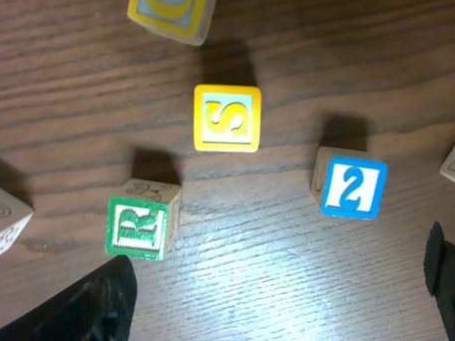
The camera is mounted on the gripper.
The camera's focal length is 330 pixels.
What two moves in the plane normal to the approach direction would put the TCP in line with the yellow cube at pixel (171, 4)?
1: right by 1.7 in, then up by 2.9 in 2: right by 1.7 in, then down by 2.9 in 3: left by 1.7 in, then up by 2.9 in 4: left by 1.7 in, then down by 2.9 in
-> 3
Tell me if the tool tip is pointed at the blue-faced cube at pixel (350, 176) with no more than 2 in of miss.
1: No 2: Yes
-> 2
Along the approach axis only, how far from the fingertips to the blue-faced cube at pixel (350, 176)?
1: 2.7 in 2: 1.5 in
-> 1
